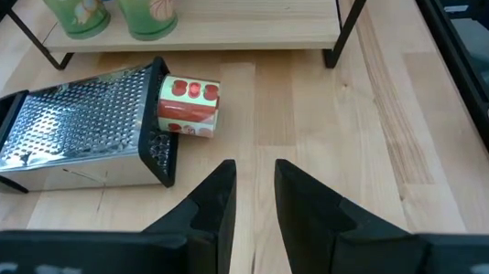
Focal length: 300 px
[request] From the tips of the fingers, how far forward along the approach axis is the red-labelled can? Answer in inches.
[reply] 7.4 inches more.
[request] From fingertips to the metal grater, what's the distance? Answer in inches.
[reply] 9.8 inches.
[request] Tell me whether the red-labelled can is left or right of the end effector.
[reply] Hmm, left.
